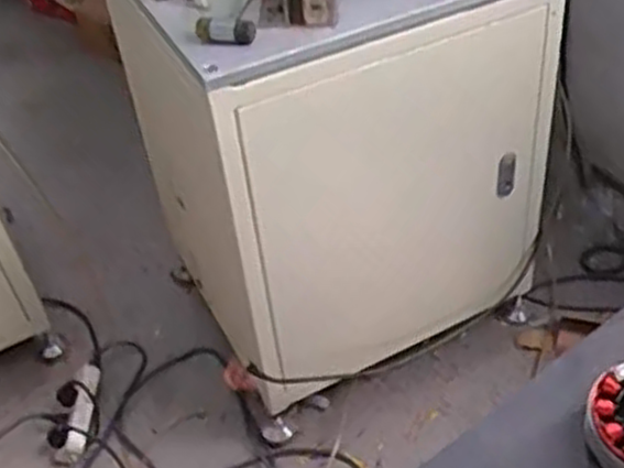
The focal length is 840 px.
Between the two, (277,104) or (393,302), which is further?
(393,302)

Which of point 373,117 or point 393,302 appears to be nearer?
point 373,117

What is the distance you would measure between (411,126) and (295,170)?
0.185 meters

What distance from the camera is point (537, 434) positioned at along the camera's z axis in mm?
561

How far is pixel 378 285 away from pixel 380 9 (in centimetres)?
45.8

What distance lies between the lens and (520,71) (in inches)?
47.31

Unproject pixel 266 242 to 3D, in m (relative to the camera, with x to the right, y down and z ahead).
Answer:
(-0.062, 0.012, 1.197)

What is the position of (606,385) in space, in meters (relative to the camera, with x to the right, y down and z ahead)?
(0.193, 0.100, 0.546)

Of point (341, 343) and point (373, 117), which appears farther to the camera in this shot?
point (341, 343)

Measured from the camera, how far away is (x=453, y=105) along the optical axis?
1200 millimetres

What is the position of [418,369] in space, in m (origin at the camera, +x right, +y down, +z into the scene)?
(0.192, 0.242, 1.516)

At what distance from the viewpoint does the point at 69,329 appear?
173.2 cm

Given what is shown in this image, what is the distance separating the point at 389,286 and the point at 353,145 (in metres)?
0.291

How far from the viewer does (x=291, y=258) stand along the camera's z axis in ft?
4.063

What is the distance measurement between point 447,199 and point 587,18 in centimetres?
65.4

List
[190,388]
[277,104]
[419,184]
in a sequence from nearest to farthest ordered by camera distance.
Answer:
[277,104] → [419,184] → [190,388]

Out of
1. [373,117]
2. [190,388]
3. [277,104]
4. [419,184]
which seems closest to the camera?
[277,104]

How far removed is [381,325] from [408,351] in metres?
0.110

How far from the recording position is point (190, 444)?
1501 millimetres

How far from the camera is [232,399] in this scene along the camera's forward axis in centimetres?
152.9

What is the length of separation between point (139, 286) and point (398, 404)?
601mm

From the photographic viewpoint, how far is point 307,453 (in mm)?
1419

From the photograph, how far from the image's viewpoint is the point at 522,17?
3.751ft
